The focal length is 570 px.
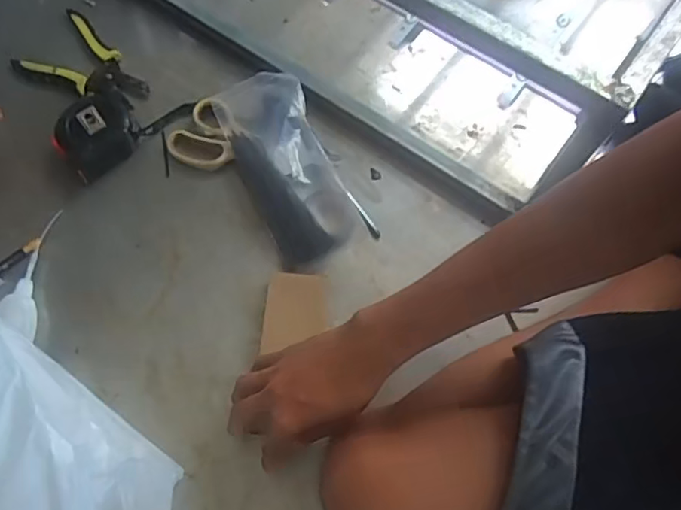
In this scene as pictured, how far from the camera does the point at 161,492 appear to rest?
1.465 ft

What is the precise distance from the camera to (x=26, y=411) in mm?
382

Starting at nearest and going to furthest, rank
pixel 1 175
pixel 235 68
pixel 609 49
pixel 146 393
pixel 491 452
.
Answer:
pixel 491 452, pixel 146 393, pixel 1 175, pixel 235 68, pixel 609 49

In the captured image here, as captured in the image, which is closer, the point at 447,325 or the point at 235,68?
the point at 447,325

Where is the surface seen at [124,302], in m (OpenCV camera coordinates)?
(-0.220, 0.049, 0.561)

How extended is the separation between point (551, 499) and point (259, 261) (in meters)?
0.336

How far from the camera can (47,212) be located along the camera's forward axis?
0.584 metres

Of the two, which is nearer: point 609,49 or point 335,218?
point 335,218

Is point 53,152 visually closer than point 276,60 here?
Yes

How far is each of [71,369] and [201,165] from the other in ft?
0.816

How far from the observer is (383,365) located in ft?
1.337

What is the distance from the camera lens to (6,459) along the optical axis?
367mm

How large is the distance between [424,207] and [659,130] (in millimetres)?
289

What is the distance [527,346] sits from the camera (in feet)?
1.470

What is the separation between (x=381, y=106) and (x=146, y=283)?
0.329 metres

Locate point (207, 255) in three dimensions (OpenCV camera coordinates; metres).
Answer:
(-0.139, 0.001, 0.583)

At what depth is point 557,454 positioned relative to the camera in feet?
1.314

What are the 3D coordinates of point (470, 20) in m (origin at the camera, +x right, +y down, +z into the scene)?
(0.096, -0.176, 0.454)

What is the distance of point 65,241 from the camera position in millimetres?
575

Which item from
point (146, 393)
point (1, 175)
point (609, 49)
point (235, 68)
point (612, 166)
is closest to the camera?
point (612, 166)

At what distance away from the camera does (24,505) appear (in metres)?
0.364

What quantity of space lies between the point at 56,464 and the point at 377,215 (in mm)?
383

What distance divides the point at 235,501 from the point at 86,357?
0.198 m
